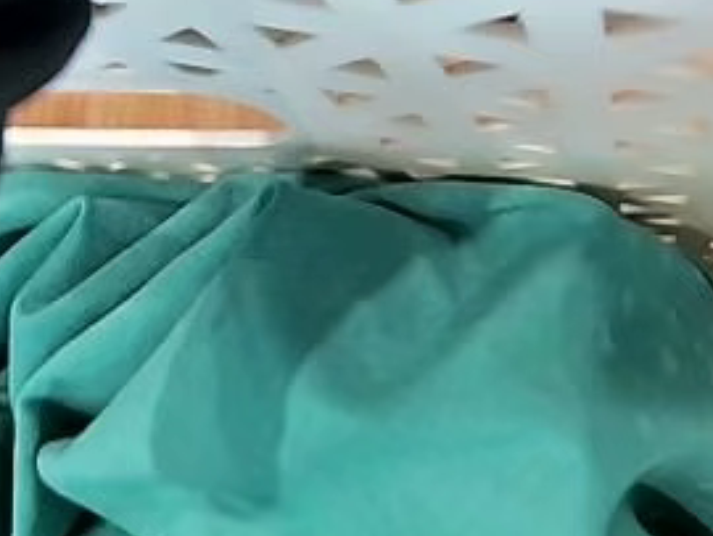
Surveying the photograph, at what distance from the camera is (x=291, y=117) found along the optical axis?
0.444ft

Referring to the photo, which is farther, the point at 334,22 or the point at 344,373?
the point at 344,373

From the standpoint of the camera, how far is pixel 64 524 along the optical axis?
0.537 ft

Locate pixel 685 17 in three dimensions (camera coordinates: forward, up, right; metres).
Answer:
(0.073, 0.022, 0.028)

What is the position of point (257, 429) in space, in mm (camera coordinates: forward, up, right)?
(143, -27, -17)

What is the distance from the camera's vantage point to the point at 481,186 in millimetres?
150

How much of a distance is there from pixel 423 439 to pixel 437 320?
0.065 feet

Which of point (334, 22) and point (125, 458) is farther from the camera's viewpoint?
point (125, 458)

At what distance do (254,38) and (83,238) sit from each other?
0.275 ft

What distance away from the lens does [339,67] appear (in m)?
0.105

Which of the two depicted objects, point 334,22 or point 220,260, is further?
point 220,260

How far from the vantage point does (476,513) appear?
0.139m

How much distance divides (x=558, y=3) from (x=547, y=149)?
4.9cm

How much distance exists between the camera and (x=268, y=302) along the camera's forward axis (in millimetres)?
147

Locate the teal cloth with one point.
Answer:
(392, 466)

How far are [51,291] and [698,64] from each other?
0.129 m

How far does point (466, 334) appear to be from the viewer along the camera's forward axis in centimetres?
14.3

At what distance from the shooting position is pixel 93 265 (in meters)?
0.167
